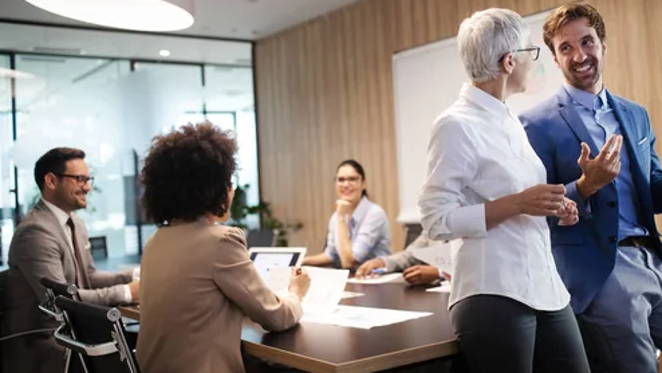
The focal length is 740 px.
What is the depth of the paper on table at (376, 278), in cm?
389.5
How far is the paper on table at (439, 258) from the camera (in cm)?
339.1
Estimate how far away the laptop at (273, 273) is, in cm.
326.2
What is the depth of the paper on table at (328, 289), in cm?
294.1
